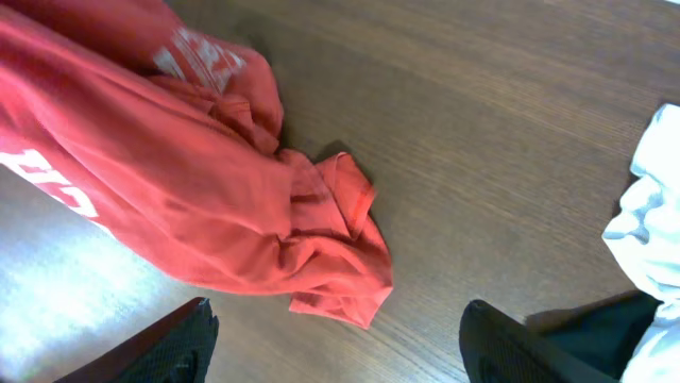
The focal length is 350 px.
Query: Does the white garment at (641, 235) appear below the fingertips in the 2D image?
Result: No.
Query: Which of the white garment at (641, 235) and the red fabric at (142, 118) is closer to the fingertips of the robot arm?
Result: The red fabric.
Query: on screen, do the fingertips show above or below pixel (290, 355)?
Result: Above.
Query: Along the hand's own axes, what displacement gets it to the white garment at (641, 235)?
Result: 0.270 m to the right, then 0.091 m down, then 0.191 m forward.
